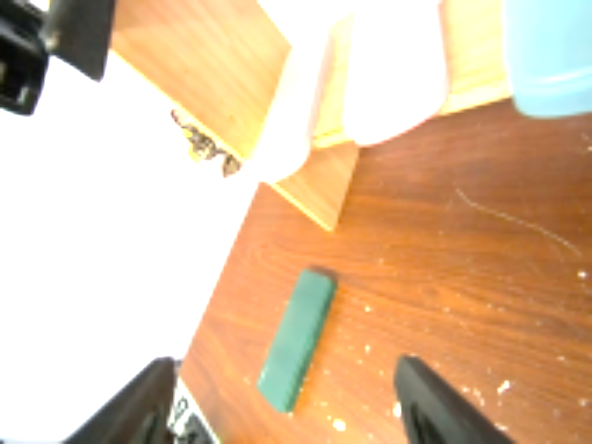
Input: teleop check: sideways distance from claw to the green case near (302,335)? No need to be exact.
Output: My estimate is 40 millimeters to the right.
